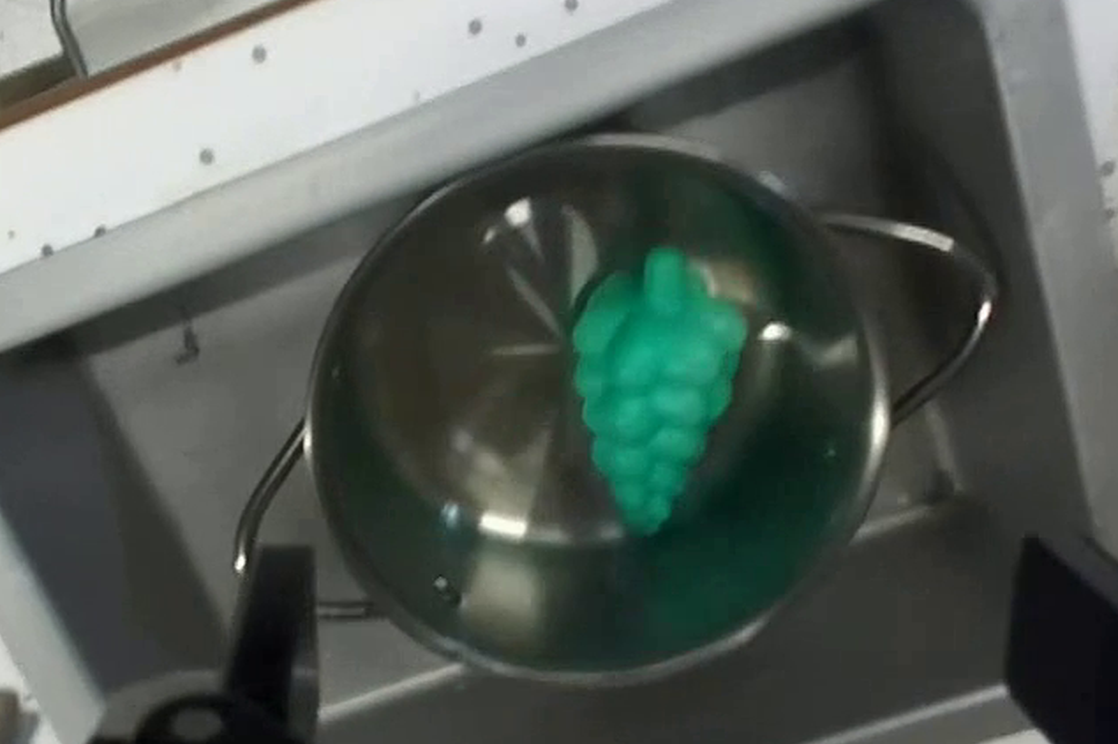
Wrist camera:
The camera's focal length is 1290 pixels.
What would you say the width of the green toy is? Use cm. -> 3.6 centimetres
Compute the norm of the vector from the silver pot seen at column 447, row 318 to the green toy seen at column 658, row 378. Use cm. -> 5.1 centimetres
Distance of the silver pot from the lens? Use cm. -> 30.0 centimetres
